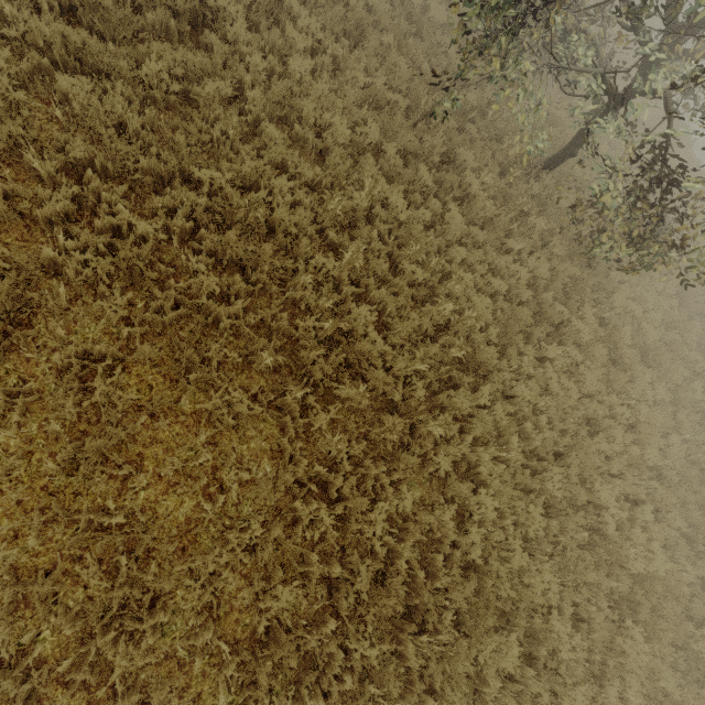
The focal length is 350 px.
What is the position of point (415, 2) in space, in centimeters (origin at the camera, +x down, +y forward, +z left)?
(-942, 949, -171)

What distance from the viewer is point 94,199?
4.59 metres

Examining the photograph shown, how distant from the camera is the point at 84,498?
12.5ft

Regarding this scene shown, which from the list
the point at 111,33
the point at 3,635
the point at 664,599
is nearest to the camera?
the point at 3,635

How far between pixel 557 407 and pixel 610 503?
226cm

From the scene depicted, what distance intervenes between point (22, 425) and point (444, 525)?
18.3ft

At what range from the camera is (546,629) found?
5.98 m

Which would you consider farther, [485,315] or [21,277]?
[485,315]

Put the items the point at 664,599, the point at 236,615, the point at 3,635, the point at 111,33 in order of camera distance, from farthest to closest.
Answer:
the point at 664,599, the point at 111,33, the point at 236,615, the point at 3,635

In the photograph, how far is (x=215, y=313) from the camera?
15.7ft

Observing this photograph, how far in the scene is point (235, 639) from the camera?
405 centimetres

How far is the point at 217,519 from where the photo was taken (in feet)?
14.0

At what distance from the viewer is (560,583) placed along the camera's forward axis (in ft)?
20.7

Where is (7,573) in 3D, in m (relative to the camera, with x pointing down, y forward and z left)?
(2.06, 3.28, 3.21)

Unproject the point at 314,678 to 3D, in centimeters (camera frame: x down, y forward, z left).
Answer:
(372, 402, 43)

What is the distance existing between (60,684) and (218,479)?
86.1 inches

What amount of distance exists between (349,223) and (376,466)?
448 centimetres

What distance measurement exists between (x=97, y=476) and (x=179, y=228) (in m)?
3.27

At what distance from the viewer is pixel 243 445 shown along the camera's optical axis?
4.72m

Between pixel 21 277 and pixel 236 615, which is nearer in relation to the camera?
pixel 21 277

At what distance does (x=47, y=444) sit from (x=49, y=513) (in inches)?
29.1

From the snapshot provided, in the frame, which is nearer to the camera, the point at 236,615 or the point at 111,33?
the point at 236,615

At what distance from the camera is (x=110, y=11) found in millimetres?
5113
